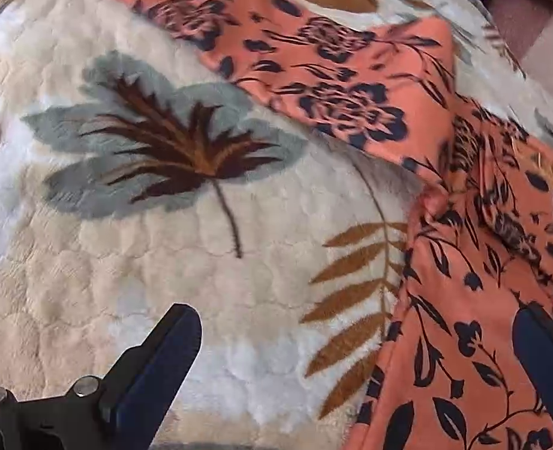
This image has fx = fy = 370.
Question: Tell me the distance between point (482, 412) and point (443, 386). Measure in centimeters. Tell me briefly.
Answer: 3.7 centimeters

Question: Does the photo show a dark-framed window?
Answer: No

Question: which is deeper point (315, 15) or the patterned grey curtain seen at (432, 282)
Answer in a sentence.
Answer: I can't tell, because I don't see any patterned grey curtain.

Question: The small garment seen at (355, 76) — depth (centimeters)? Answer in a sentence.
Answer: It's roughly 25.3 centimeters from the lens.

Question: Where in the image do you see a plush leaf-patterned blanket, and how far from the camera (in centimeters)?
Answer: (74, 268), 15.1 centimeters

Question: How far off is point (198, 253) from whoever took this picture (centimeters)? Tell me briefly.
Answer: Roughly 17.5 centimeters from the viewpoint.

